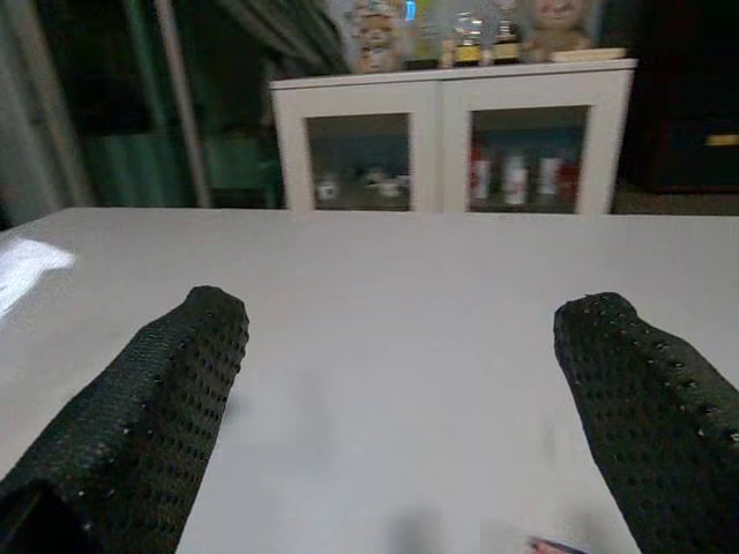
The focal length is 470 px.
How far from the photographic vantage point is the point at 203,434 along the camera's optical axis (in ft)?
0.260

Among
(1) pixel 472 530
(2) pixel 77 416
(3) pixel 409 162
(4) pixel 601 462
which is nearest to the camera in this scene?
(2) pixel 77 416

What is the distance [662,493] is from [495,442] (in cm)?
20.3

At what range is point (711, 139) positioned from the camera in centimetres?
86.9

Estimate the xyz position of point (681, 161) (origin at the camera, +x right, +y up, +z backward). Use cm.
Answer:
(61.0, 21.4, -89.7)

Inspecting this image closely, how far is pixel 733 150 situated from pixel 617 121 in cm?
23.0

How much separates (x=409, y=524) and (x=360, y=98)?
858mm

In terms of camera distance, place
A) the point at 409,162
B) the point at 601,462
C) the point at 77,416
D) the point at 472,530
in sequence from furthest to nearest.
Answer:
1. the point at 409,162
2. the point at 472,530
3. the point at 601,462
4. the point at 77,416

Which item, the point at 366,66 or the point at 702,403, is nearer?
the point at 702,403

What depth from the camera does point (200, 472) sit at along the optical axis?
0.077 meters

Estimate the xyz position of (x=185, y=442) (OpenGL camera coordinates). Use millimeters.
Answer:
(-28, -27, -71)

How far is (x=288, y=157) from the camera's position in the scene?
1.013 metres

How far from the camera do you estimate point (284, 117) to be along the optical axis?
3.212ft

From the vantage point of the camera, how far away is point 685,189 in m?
0.915

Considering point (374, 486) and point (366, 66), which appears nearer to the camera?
point (374, 486)

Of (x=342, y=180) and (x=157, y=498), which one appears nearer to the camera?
(x=157, y=498)

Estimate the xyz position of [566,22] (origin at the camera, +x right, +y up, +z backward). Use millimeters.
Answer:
(441, 555, -1029)

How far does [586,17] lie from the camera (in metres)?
1.044

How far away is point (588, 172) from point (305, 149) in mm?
580

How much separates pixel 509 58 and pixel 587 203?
39.5 cm

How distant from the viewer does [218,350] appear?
0.285 ft

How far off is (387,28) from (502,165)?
42.6 centimetres

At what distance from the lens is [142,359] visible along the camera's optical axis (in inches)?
2.74
